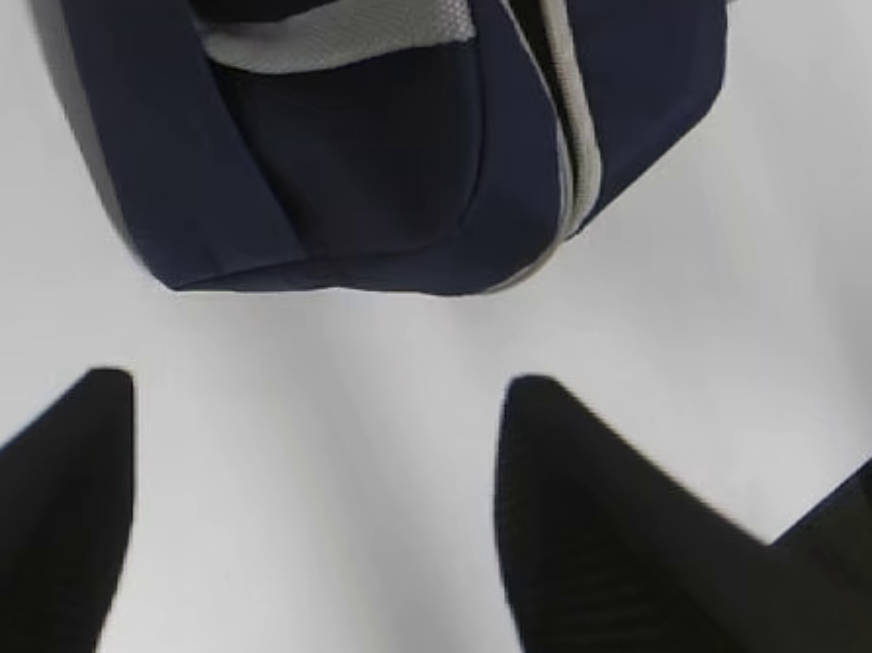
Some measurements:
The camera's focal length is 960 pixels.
**Question:** how much left or right till im lined up with the bag located at x=393, y=22
**Answer:** Right by 0.019m

**Question:** How far ahead, along the approach direction, is the bag located at x=393, y=22 from the gripper fingers?
**Answer:** 0.152m

**Question:** Hand frame: the bag located at x=393, y=22's up/down offset from the tool axis?
**Answer:** Up by 0.029m

